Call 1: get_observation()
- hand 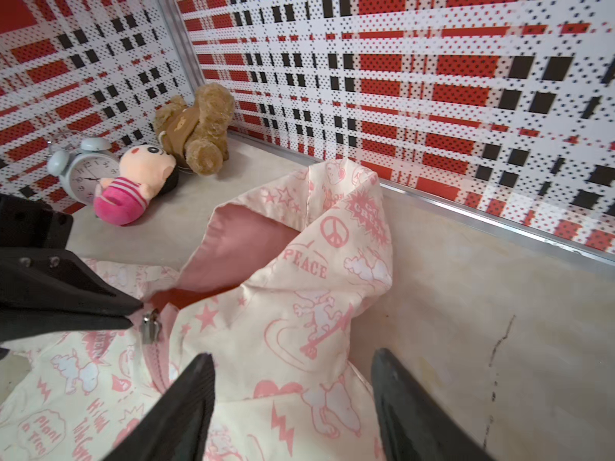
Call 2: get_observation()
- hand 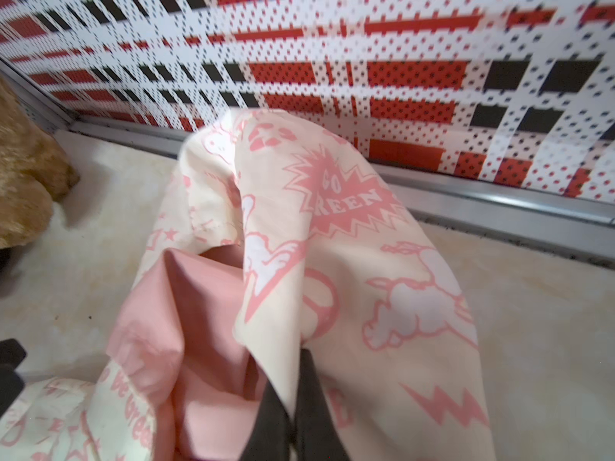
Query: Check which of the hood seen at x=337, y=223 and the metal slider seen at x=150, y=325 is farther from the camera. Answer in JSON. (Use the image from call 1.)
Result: {"answer": "hood"}
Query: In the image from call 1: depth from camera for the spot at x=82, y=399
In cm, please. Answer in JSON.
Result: {"answer_cm": 27.4}
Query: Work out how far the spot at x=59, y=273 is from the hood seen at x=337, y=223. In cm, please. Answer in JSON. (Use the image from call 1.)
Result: {"answer_cm": 21.4}
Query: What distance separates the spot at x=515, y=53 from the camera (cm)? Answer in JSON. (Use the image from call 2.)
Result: {"answer_cm": 16.3}
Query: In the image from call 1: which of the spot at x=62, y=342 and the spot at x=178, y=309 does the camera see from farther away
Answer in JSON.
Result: {"answer": "spot at x=62, y=342"}
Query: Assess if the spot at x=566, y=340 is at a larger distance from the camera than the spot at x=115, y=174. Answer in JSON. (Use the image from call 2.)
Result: {"answer": false}
